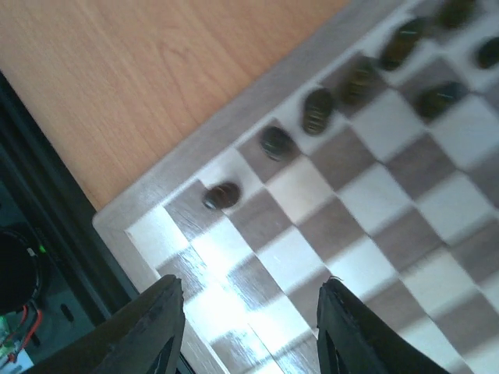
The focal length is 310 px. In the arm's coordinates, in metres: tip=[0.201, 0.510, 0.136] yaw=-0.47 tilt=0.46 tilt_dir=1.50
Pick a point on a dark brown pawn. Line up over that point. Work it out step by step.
Dark brown pawn: at (224, 195)
Where the gripper would land: (282, 238)
Gap right in the picture: about -0.027 m
Gap up in the picture: about 0.027 m
Picture right, in the arm's axes = (cos(yaw), sin(yaw)) = (cos(-0.47), sin(-0.47)) = (0.892, -0.453)
Picture up, in the arm's axes = (-sin(yaw), cos(yaw)) = (0.453, 0.892)
Move = gap right * picture right + gap up * picture up = -0.027 * (0.892, -0.453) + 0.027 * (0.453, 0.892) = (-0.012, 0.036) m
New position = tip + move = (0.201, 0.510) + (-0.012, 0.036) = (0.189, 0.546) m
Length of the move = sqrt((-0.012)^2 + 0.036^2) = 0.038 m
Lined up before moving (within 0.02 m)? 0.038 >= 0.02, so no
